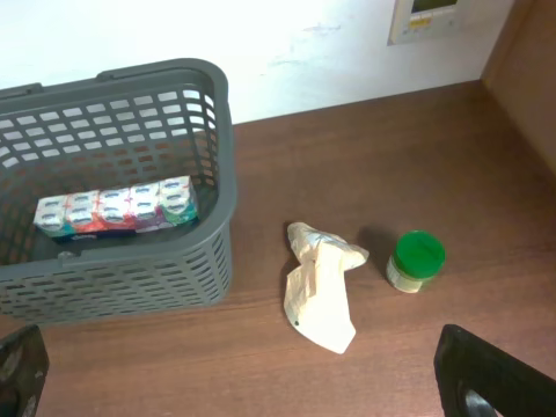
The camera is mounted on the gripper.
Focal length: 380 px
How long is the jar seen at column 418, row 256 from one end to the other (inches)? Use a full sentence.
The longest side of the jar seen at column 418, row 256 is approximately 3.7 inches.
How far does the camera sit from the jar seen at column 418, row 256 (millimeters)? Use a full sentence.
Seen from the camera, the jar seen at column 418, row 256 lies at a depth of 523 millimeters.
